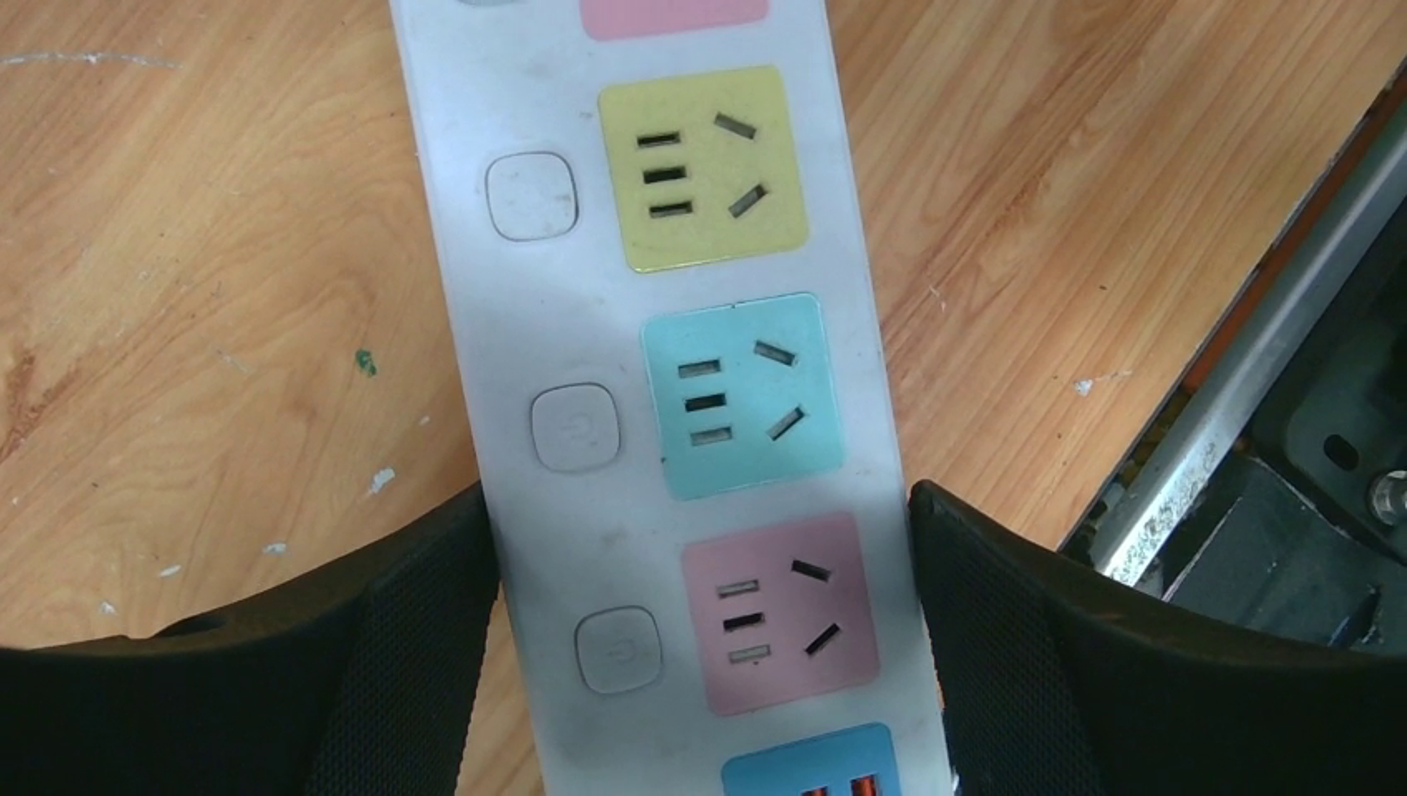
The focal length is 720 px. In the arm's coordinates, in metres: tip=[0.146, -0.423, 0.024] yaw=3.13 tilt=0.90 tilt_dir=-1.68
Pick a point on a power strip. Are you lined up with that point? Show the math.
Power strip: at (632, 120)
Going straight down, the gripper lands at: (712, 494)
Error right in the picture ≈ -0.018 m
Error up in the picture ≈ 0.068 m
Picture right, in the arm's axes = (cos(yaw), sin(yaw)) = (cos(3.13), sin(3.13)) = (-1.000, 0.012)
Picture up, in the arm's axes = (-sin(yaw), cos(yaw)) = (-0.012, -1.000)
Move = error right × picture right + error up × picture up = -0.018 × (-1.000, 0.012) + 0.068 × (-0.012, -1.000) = (0.017, -0.068) m
Target = tip + move = (0.146, -0.423) + (0.017, -0.068) = (0.163, -0.491) m
Distance to move = √(0.017² + (-0.068)²) = 0.070 m
Lined up (within 0.02 m)? 0.070 ≥ 0.02, so no
